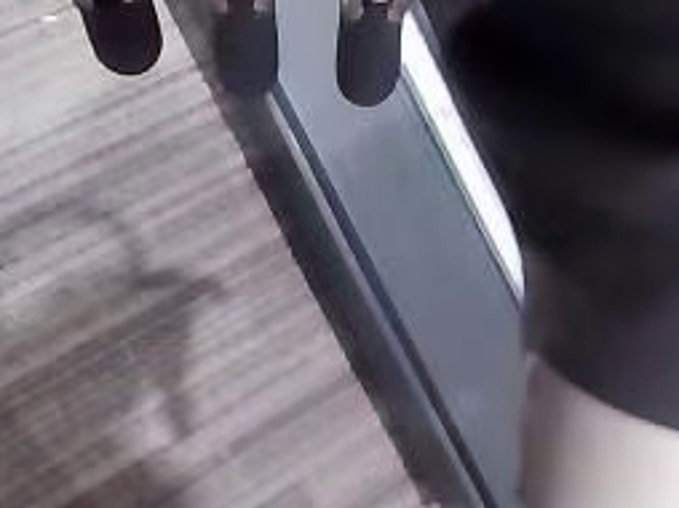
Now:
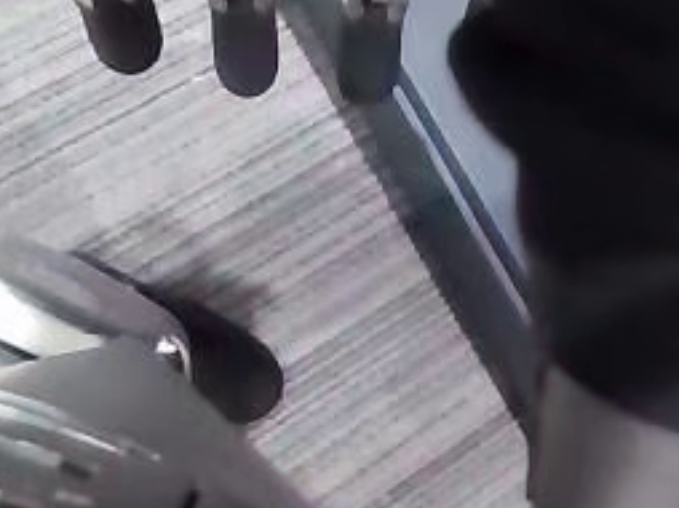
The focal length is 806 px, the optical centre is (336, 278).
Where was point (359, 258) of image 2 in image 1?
[211, 213]
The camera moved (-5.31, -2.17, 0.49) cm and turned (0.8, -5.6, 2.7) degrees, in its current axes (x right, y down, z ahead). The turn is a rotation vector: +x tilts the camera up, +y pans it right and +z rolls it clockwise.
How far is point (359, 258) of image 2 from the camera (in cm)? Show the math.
Same point in image 1: (211, 213)
Lens distortion: small
Corrected for the turn = (211, 213) rotated by (-0.8, 5.6, -2.7) degrees = (288, 229)
Disparity in x = 288 - 359 = -71 px
Pixels from centre = 288 - 336 = -48 px
Depth = (focal length * move right - pixels from centre * move ahead) / disparity = (806 * (-5.31) - (-48) * 0.49) / (-71) = (-4279.86 - (-23.52)) / (-71) = -4256.34 / (-71) = 59.9 cm
